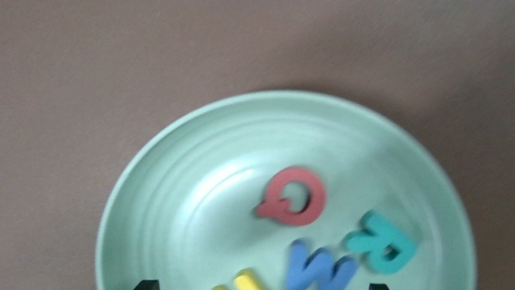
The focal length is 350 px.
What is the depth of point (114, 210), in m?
0.18
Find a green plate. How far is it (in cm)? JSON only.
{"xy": [157, 209], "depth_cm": 20.2}
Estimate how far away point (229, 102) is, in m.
0.17
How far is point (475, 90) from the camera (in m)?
0.19
